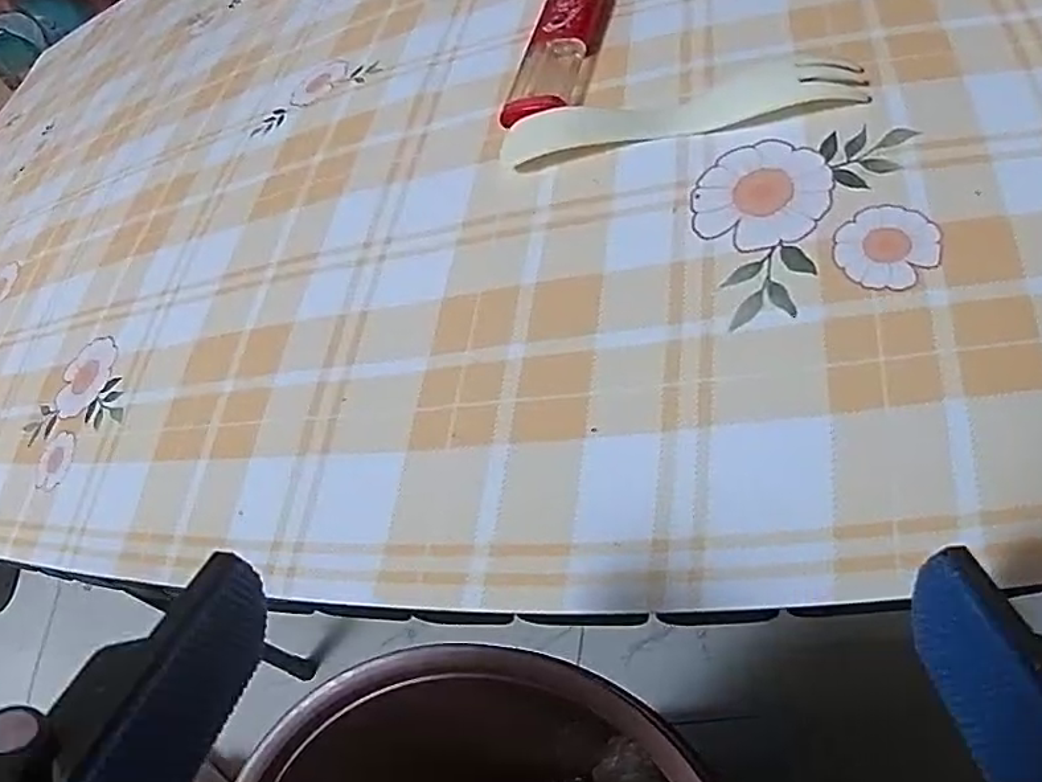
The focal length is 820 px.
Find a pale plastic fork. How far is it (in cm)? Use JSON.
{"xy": [778, 86], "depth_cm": 23.4}
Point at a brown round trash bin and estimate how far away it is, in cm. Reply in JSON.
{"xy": [440, 725], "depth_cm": 37.4}
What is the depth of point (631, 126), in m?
0.244
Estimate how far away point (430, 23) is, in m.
0.339
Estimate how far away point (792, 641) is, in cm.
60.7
